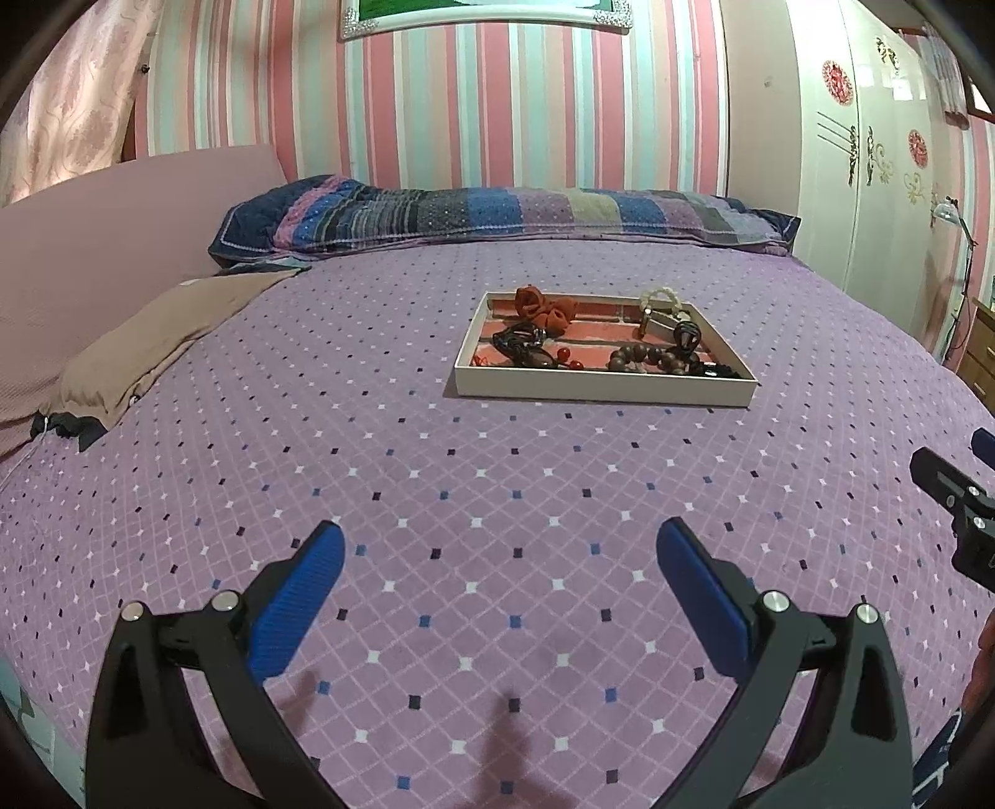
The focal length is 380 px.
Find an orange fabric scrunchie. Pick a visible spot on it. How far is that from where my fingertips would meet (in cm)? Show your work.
Where the fingertips would meet: pixel (496, 508), depth ≈ 13.1 cm
Orange fabric scrunchie: pixel (551, 315), depth ≈ 50.1 cm
Ahead = object depth - fingertip depth = 50.1 - 13.1 = 37.0 cm
Right of the fingertips ≈ 7.2 cm
Down from the fingertips ≈ -15.9 cm
Straight-line distance = sqrt(ahead^2 + right^2 + down^2) = sqrt(37.0^2 + 7.2^2 + (-15.9)^2) = 40.9 cm
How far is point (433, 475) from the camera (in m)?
0.30
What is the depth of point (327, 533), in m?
0.10
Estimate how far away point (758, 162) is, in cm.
116.8
